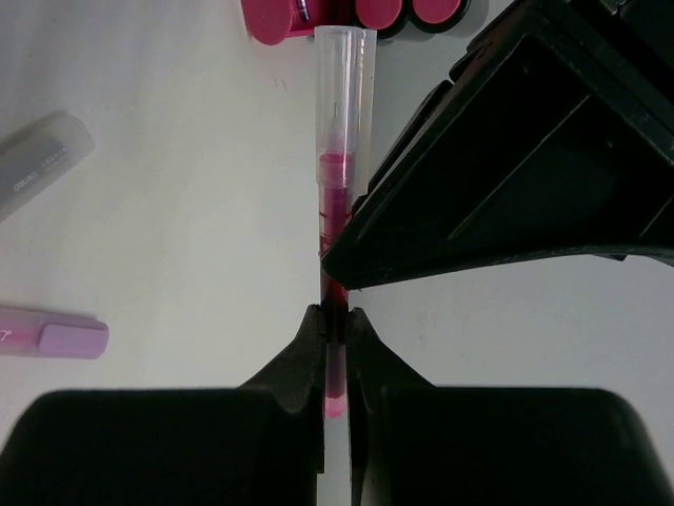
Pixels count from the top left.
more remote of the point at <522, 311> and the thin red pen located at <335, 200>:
the point at <522, 311>
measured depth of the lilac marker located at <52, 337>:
9 inches
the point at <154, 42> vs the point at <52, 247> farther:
the point at <154, 42>
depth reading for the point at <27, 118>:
8 inches
